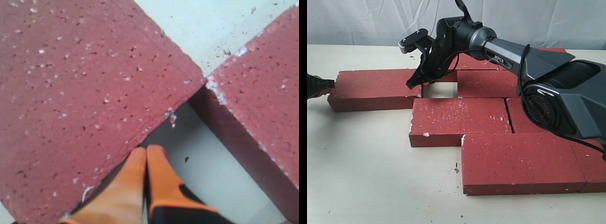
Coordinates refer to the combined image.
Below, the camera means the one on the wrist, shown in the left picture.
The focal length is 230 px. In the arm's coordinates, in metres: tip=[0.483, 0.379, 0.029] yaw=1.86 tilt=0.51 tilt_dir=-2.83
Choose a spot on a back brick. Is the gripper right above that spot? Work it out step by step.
Back brick: pixel (266, 102)
Where the gripper would land: (148, 163)
Offset right in the picture ≈ 0.062 m
Offset up in the picture ≈ 0.033 m
Picture right, in the arm's axes = (cos(yaw), sin(yaw)) = (cos(1.86), sin(1.86)) = (-0.285, 0.958)
Picture up, in the arm's axes = (-sin(yaw), cos(yaw)) = (-0.958, -0.285)
Move = offset right × picture right + offset up × picture up = 0.062 × (-0.285, 0.958) + 0.033 × (-0.958, -0.285) = (-0.049, 0.050) m
Goal = tip + move = (0.483, 0.379) + (-0.049, 0.050) = (0.434, 0.429) m
Distance to move = √((-0.049)² + 0.050²) = 0.070 m
Lined up (within 0.02 m)? 0.070 ≥ 0.02, so no
